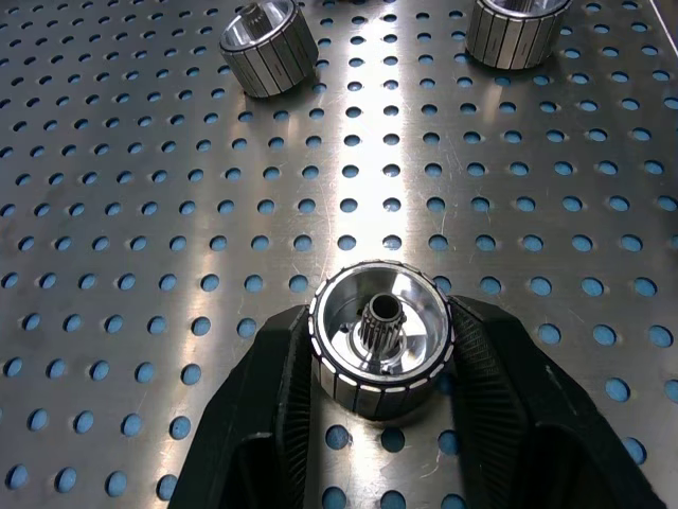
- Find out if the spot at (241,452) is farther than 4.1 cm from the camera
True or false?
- true
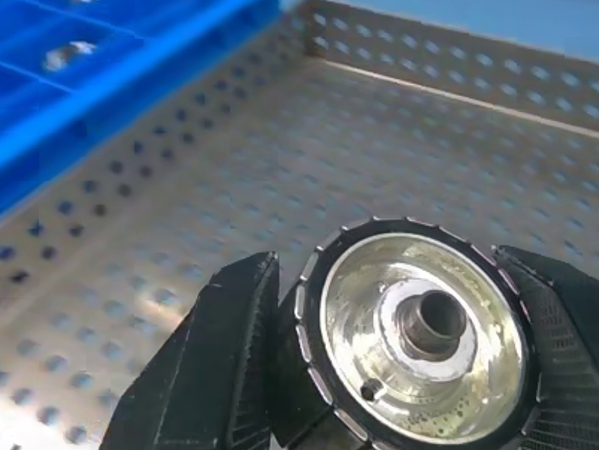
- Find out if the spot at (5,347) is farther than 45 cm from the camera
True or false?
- false
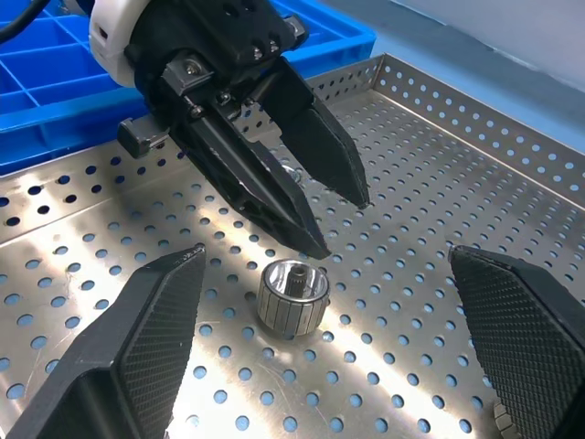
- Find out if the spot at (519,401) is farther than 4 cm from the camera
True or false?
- true
